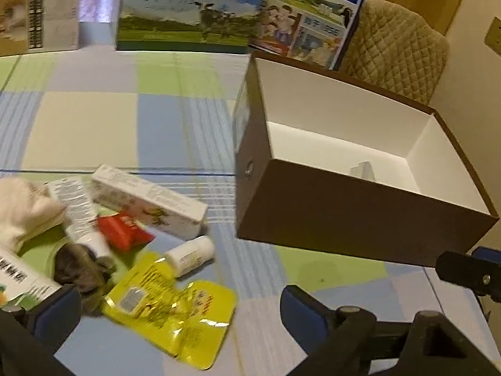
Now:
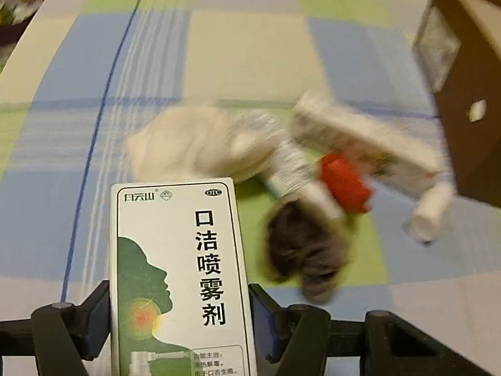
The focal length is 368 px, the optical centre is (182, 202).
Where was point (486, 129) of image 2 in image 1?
[250, 185]
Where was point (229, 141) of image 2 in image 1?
[31, 204]
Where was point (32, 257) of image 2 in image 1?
out of view
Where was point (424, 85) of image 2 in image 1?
[230, 148]
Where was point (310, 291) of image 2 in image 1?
[79, 304]
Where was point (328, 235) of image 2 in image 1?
[81, 265]
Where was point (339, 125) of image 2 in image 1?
[121, 189]
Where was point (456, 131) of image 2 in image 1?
[239, 186]
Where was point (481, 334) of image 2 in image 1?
[246, 345]
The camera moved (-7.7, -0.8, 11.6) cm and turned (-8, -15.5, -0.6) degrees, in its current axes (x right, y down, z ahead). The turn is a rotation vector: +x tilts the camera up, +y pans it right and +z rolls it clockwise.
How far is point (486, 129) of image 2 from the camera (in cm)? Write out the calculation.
Match in image 1: (250, 185)
Lens distortion: too large to triangulate
Depth by eye ≈ 21.4 cm
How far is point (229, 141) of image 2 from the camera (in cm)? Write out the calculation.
Match in image 1: (31, 204)
Lens distortion: too large to triangulate
Depth by eye ≈ 22.0 cm
